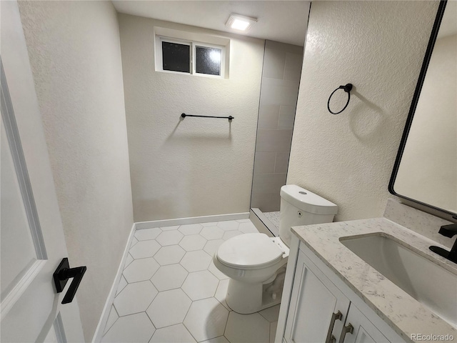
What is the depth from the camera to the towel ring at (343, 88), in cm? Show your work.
Opposite edges: (341, 85), (335, 115)
Real size across the view ~ 17.9 cm
Apparent size = sqrt((341 - 335)**2 + (115 - 85)**2) = 31 px
Focal length ~ 200 px
Depth = focal length * real size / apparent size = 200 * 17.9 / 31 = 115.5 cm
